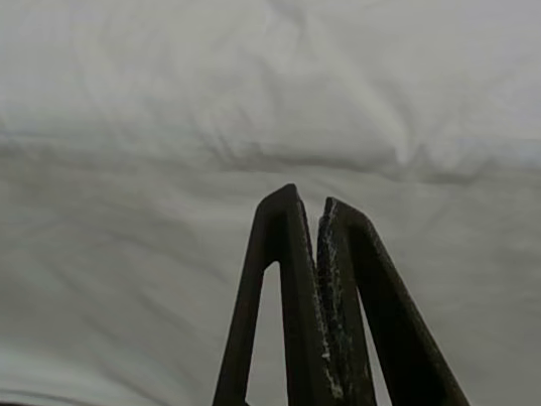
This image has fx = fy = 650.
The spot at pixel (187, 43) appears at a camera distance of 0.39 meters.
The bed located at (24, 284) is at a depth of 0.45 meters.
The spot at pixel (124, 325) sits 0.45 meters from the camera.
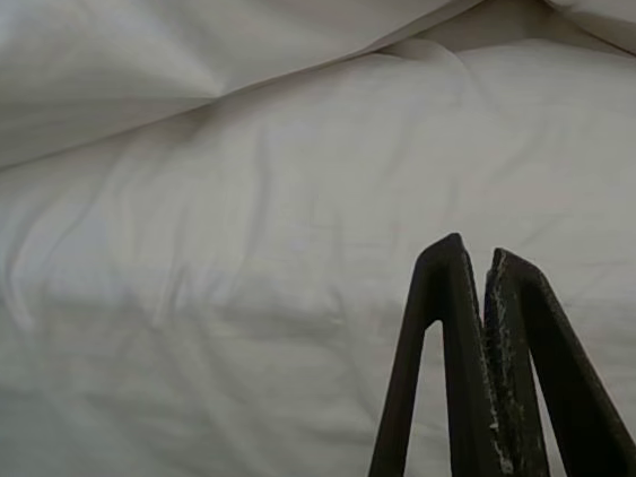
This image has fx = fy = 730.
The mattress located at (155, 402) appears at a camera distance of 0.33 meters.
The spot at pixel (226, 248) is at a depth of 0.30 meters.
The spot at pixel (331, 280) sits 0.28 meters from the camera.
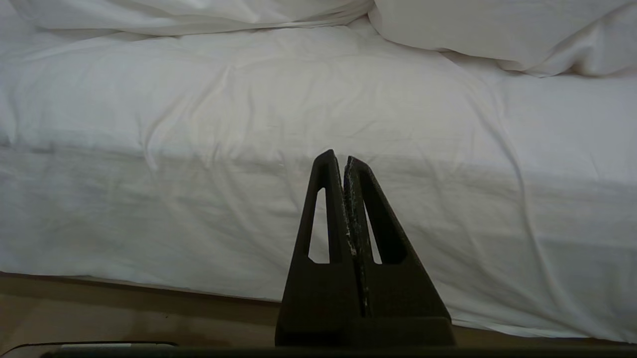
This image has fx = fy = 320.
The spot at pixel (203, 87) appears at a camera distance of 0.35 meters.
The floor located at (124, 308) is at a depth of 0.75 meters.
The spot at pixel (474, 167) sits 0.29 meters from the camera.
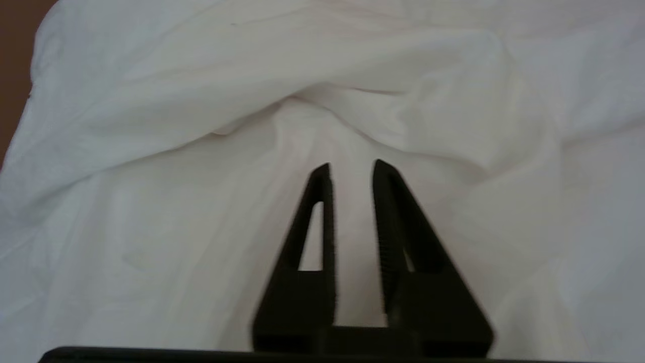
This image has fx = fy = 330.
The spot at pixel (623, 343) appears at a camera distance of 0.13 meters.
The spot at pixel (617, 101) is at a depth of 0.17 meters.
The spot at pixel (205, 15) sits 0.22 meters from the camera.
